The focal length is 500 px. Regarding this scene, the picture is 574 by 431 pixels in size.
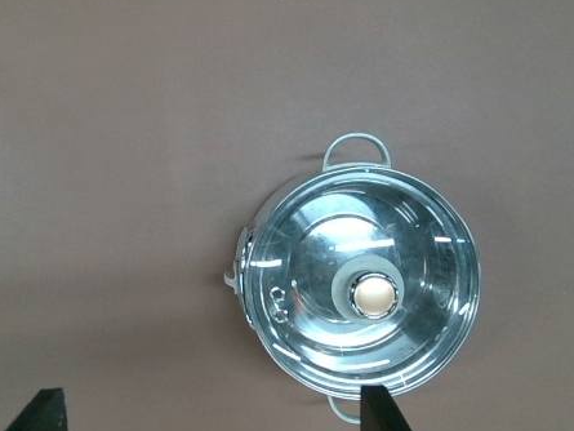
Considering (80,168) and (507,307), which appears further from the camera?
(507,307)

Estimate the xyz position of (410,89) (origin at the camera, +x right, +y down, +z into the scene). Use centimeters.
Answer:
(15.6, -15.9, 64.4)

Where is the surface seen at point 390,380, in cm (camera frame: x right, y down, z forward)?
(11.0, 17.7, 54.7)

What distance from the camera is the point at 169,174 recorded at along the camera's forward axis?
0.63 m

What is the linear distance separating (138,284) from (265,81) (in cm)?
30.6

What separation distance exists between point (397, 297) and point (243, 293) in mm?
161

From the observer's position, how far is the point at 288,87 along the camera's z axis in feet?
2.08

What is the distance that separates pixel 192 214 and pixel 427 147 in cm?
31.1

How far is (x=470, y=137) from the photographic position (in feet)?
2.14

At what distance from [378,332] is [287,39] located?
0.38 metres

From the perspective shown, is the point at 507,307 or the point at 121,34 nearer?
the point at 121,34

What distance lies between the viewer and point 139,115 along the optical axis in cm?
62.3

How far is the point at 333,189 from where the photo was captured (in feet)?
1.81

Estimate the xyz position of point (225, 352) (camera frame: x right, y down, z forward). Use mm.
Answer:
(-81, 179, 647)

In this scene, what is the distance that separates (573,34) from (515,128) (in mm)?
137

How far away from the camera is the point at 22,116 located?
61.3cm

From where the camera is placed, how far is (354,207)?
1.979 ft

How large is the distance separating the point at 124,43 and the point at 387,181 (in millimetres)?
371

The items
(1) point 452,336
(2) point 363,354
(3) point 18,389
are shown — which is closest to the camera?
(1) point 452,336

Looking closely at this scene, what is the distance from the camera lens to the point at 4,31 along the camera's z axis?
60.6 centimetres

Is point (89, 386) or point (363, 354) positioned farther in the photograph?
point (89, 386)

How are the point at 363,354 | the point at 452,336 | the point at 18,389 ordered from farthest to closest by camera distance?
the point at 18,389
the point at 363,354
the point at 452,336

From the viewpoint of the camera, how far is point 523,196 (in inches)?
26.04
